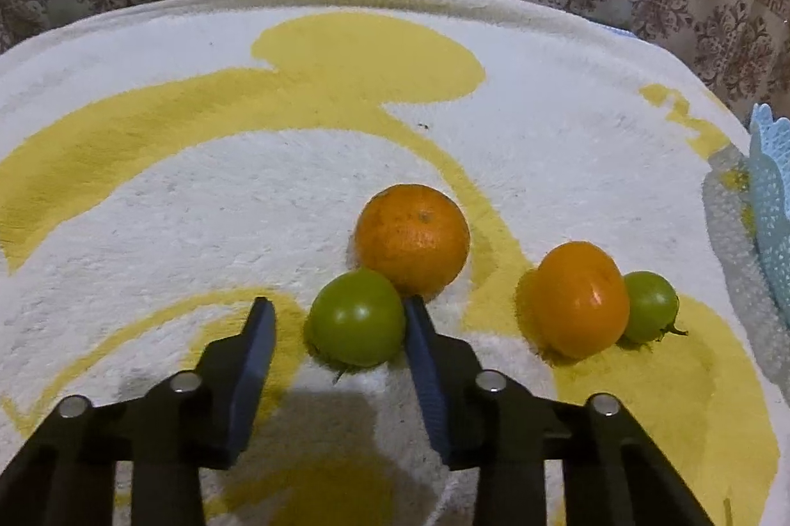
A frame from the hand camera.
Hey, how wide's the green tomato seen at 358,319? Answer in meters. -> Probably around 0.028 meters.
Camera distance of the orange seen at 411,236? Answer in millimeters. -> Maybe 120 millimeters.
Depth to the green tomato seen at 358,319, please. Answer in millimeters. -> It's roughly 107 millimeters from the lens.
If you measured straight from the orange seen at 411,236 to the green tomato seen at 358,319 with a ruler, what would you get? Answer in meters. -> Straight line: 0.031 meters.
